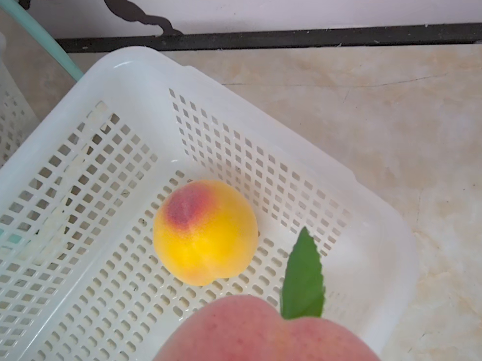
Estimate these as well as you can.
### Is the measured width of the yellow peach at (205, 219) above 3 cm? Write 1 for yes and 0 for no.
1

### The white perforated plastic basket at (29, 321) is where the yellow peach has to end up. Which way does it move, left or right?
left

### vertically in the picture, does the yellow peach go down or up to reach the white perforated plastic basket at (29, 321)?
down

